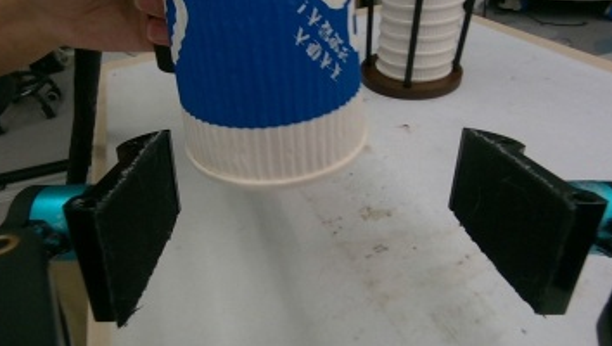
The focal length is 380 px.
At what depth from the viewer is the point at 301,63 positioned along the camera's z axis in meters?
0.11

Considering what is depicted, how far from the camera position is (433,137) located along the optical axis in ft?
1.08

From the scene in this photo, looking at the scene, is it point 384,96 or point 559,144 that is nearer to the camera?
point 559,144

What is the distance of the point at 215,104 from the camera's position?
0.12 meters

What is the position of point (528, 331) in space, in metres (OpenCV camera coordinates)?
(0.111, 0.079, 0.193)

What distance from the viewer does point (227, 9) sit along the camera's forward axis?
9.9 cm

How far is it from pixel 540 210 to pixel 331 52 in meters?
0.07

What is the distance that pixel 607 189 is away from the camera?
0.09 meters

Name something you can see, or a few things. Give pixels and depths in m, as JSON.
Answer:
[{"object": "cup", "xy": [270, 70], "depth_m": 0.108}]

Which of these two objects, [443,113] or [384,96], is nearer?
[443,113]

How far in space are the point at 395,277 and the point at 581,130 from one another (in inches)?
9.05

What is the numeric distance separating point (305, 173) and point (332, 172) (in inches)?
0.40

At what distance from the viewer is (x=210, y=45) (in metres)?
0.11

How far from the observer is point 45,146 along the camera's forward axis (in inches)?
59.23

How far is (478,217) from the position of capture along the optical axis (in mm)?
102

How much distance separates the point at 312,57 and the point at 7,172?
1673 millimetres

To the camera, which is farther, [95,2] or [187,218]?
[187,218]

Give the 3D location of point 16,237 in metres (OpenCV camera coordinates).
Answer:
(-0.052, 0.012, 0.064)
